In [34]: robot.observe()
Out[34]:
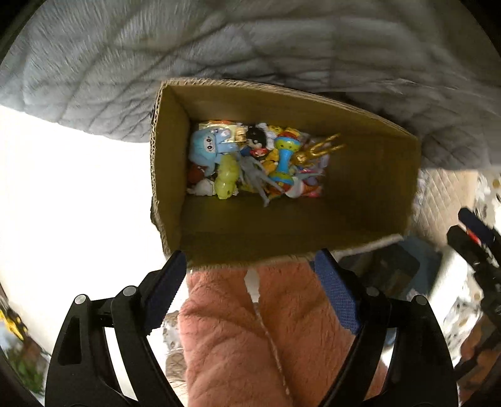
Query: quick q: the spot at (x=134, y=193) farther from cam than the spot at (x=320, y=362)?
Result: yes
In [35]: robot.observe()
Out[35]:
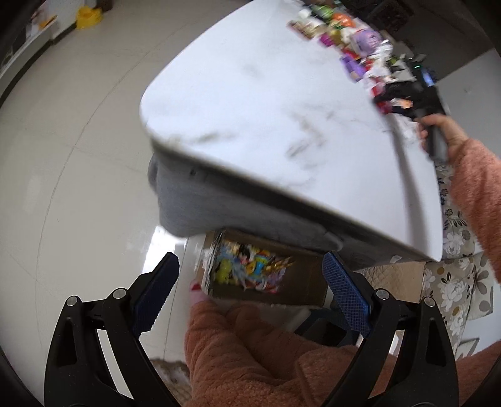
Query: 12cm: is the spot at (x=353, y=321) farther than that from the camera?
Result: no
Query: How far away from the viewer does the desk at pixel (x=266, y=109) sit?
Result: I'd say 19.4cm.
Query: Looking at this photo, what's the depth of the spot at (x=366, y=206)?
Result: 22.4cm.
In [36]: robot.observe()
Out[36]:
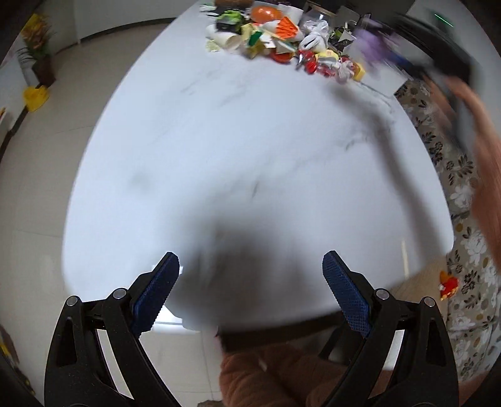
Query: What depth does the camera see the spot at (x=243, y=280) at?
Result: Roughly 15.2cm.
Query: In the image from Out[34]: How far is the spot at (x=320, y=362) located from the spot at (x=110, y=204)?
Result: Roughly 67.2cm in a straight line.
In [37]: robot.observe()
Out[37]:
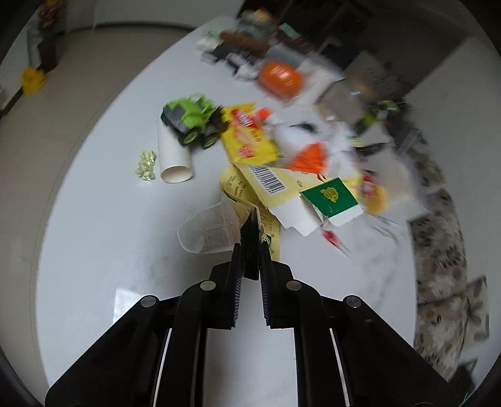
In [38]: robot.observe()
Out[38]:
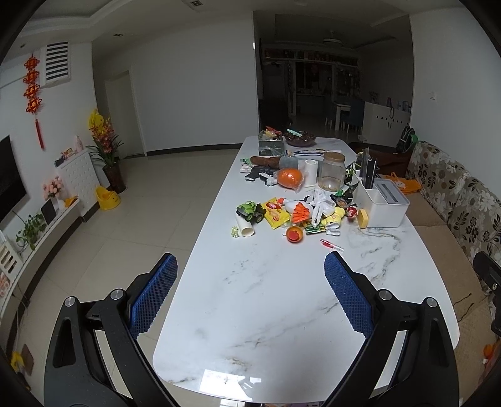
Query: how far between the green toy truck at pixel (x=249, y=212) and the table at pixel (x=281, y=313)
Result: Around 30.6cm.
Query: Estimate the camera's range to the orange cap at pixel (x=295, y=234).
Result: The depth is 54.8cm.
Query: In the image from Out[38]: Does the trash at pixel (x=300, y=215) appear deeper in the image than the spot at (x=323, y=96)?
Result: no
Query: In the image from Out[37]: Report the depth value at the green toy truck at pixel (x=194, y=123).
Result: 18.6cm.
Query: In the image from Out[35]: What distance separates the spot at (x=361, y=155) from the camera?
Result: Its depth is about 24.7cm.
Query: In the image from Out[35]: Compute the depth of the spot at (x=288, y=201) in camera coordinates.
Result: It's 19.8cm away.
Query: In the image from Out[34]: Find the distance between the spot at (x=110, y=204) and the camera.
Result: Its depth is about 49.3cm.
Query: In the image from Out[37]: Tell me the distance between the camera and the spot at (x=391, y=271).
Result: That's 31.9cm.
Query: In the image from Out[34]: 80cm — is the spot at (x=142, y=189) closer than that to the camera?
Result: yes
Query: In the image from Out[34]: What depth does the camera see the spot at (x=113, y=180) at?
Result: I'd estimate 47.7cm.
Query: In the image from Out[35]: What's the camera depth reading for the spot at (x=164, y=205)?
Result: Roughly 37.6cm from the viewpoint.
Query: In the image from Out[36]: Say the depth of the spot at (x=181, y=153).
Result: About 18.0cm.
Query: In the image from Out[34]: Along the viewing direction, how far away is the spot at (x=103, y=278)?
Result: About 54.4cm.
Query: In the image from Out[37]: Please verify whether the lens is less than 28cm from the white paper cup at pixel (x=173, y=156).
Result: yes
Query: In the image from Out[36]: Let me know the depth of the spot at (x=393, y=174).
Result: Around 26.7cm.
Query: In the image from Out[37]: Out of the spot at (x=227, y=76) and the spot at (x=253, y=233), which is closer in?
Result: The spot at (x=253, y=233) is closer.
